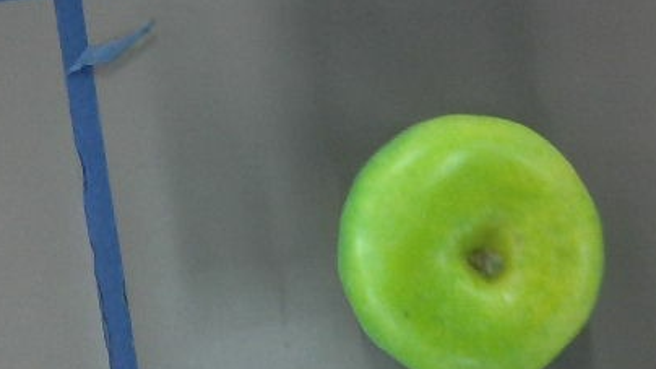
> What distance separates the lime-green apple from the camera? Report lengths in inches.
8 in
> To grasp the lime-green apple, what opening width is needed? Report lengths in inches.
3 in
